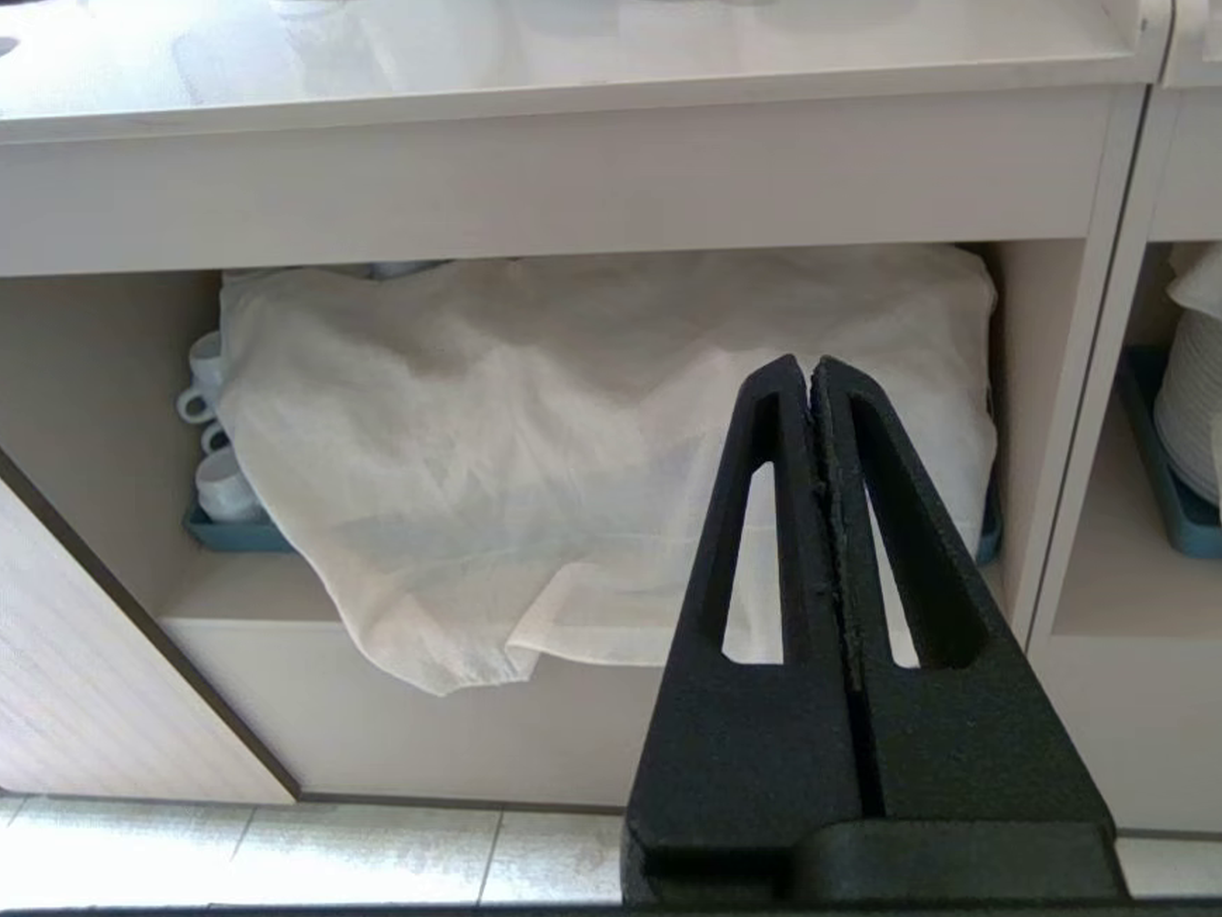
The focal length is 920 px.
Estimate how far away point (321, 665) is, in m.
0.904
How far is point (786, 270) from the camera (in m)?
0.811
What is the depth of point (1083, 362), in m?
0.578
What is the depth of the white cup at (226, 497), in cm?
92.0
